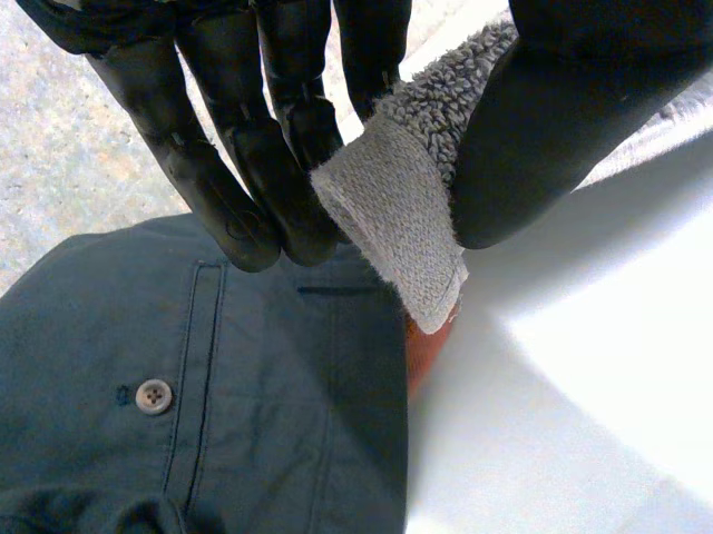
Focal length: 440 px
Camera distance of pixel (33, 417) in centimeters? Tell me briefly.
Roughly 18.2 cm from the viewpoint.
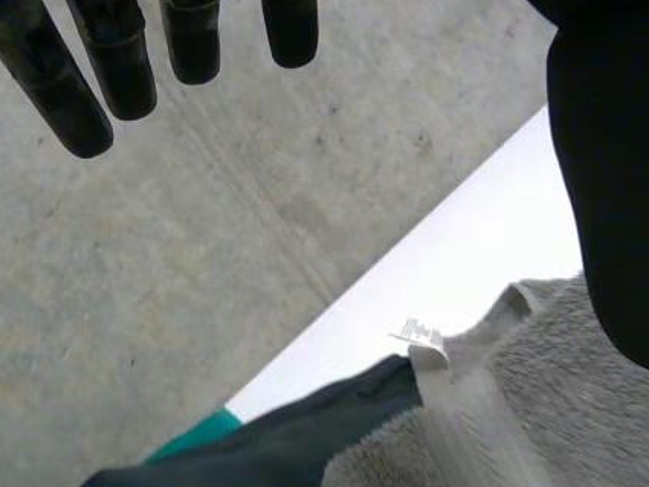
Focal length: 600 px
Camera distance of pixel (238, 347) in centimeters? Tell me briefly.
Roughly 64.3 cm from the viewpoint.
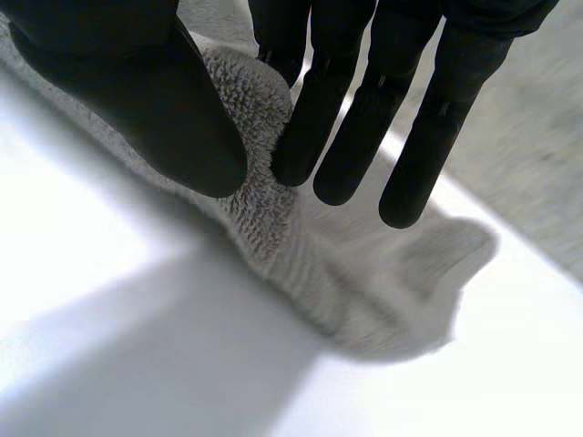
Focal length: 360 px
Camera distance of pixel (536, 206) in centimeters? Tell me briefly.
Roughly 53.3 cm from the viewpoint.
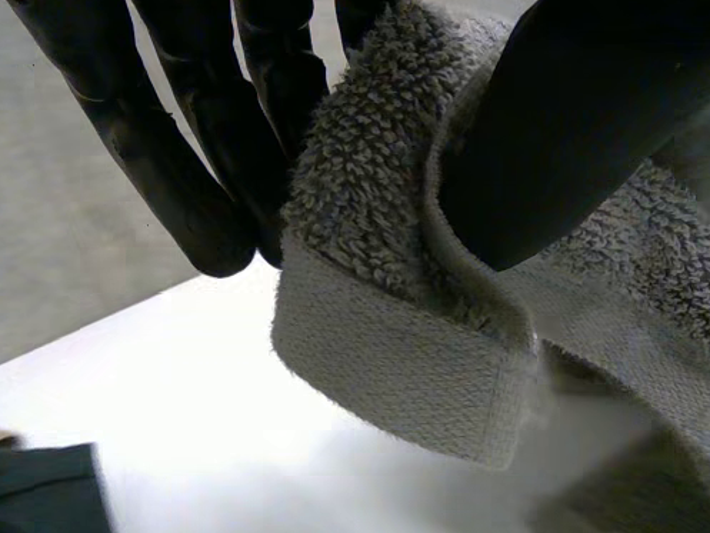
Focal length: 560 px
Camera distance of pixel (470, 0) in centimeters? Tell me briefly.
Roughly 89.5 cm from the viewpoint.
